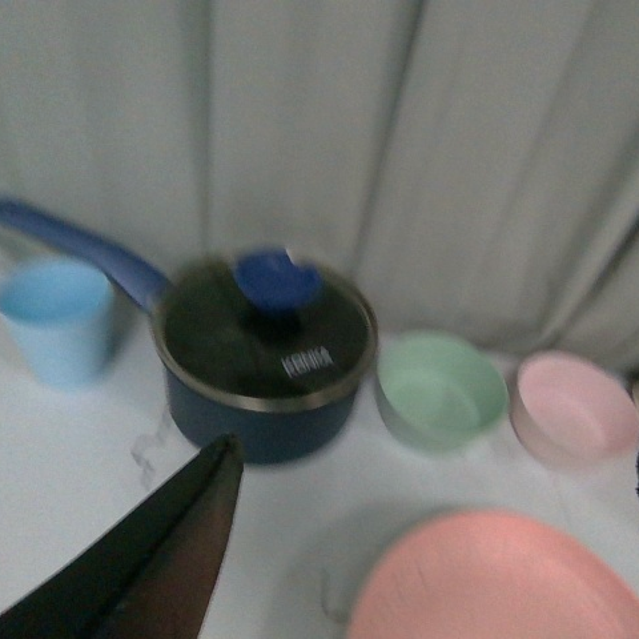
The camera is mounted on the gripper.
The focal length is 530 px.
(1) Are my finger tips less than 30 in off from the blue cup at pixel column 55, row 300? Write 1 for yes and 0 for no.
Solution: 1
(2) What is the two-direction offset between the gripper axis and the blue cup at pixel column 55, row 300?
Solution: 10.5 in to the left / 4.8 in down
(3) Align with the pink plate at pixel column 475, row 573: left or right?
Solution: right
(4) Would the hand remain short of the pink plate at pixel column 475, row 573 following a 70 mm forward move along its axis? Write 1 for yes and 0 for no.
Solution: 1
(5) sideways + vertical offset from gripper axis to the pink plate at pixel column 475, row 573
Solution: 2.4 in to the right / 10.9 in down
